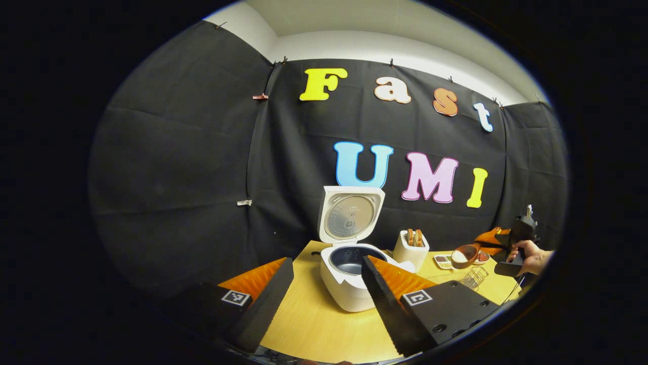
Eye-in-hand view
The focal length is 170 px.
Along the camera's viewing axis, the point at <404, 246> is fifty-six centimetres out.
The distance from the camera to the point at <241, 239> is eighty centimetres.
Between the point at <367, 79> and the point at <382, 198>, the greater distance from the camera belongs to the point at <367, 79>.
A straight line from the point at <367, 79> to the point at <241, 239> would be one hundred thirty-four centimetres long.
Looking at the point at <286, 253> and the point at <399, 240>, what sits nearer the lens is the point at <399, 240>.
